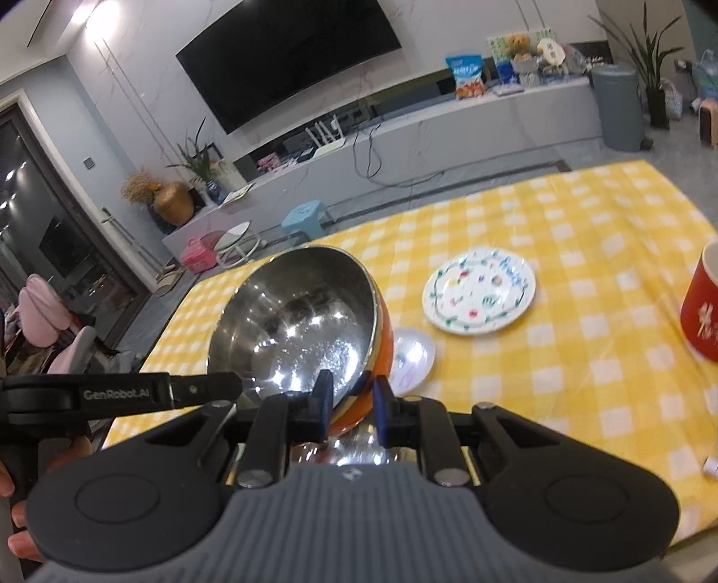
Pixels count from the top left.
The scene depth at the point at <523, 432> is 7.5 centimeters.
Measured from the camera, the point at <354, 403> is 14.0 centimeters away.
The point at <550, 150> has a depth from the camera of 131.6 centimeters.
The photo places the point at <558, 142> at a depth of 132.2 centimeters.
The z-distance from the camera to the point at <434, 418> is 8.5 centimeters.
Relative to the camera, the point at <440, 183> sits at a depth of 153.1 centimeters.
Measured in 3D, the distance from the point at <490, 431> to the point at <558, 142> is 179.0 centimeters.
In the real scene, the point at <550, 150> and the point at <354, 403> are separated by 169.9 centimeters, point to point.
